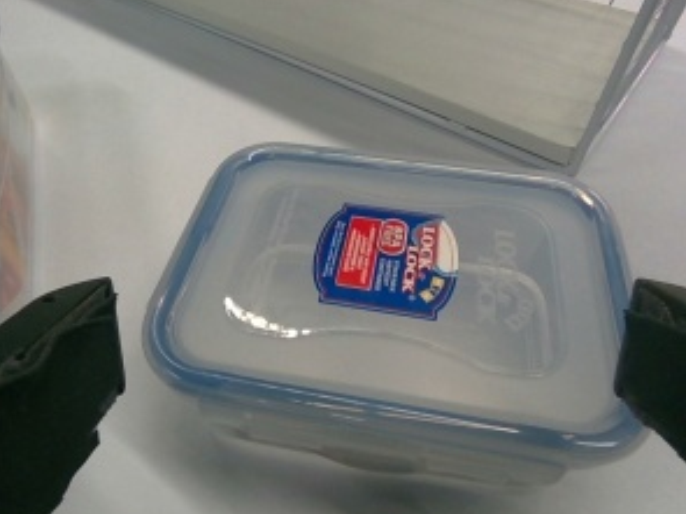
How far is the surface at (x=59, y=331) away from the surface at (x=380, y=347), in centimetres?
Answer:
7.6 cm
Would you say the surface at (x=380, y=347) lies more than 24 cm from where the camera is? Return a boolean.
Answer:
false
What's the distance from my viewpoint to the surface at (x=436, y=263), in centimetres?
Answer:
14.2 cm
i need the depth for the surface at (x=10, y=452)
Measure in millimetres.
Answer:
59 mm
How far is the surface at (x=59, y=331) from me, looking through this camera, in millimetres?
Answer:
70 mm
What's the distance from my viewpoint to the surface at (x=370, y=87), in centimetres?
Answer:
27.3 cm
